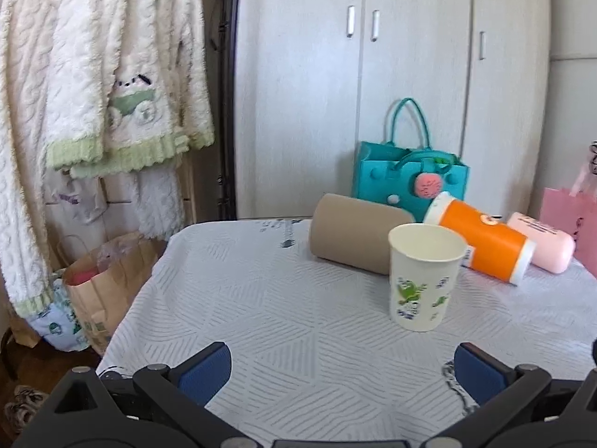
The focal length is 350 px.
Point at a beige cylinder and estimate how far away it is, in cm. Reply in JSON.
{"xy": [348, 231], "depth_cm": 36.8}
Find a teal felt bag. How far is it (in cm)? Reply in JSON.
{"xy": [387, 170], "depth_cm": 82.7}
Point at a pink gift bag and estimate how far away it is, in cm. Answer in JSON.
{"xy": [587, 216], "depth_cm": 80.7}
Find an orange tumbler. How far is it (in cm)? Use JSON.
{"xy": [501, 252], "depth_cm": 37.4}
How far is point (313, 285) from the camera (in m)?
0.36
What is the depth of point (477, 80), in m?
0.94
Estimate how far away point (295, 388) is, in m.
0.23
